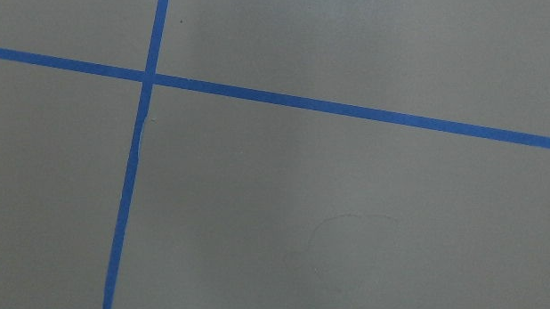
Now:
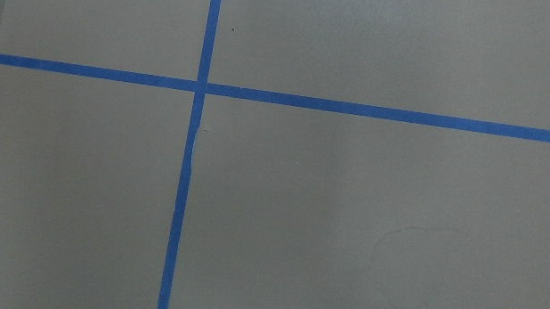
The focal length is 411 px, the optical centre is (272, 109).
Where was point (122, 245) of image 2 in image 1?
[69, 231]
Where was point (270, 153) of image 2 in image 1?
[216, 143]
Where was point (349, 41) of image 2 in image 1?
[294, 36]
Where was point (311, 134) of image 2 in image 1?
[256, 126]
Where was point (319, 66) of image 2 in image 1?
[264, 59]
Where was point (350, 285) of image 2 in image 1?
[289, 268]
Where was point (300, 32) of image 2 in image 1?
[247, 26]
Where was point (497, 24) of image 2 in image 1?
[434, 24]
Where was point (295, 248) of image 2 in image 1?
[238, 234]
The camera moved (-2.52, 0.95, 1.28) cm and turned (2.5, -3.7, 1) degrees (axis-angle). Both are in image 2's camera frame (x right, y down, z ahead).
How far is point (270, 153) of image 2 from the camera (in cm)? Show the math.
In image 1: (216, 143)
Lens distortion: small
Corrected for the turn = (216, 143) rotated by (-2.5, 3.7, -1) degrees = (243, 162)
Shift in x = 243 - 270 = -27 px
Pixels from centre = 243 - 272 = -29 px
Depth = (focal length · move right - pixels from centre · move ahead) / shift = (411 · (-2.52) - (-29) · 1.28) / (-27) = (-1035.72 - (-37.12)) / (-27) = -998.6 / (-27) = 37.0 cm
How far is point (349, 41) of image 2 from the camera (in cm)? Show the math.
In image 1: (294, 36)
Lens distortion: small
Corrected for the turn = (294, 36) rotated by (-2.5, 3.7, -1) degrees = (319, 53)
Shift in x = 319 - 349 = -30 px
Pixels from centre = 319 - 272 = 47 px
Depth = (focal length · move right - pixels from centre · move ahead) / shift = (411 · (-2.52) - 47 · 1.28) / (-30) = (-1035.72 - 60.16) / (-30) = -1095.88 / (-30) = 36.5 cm
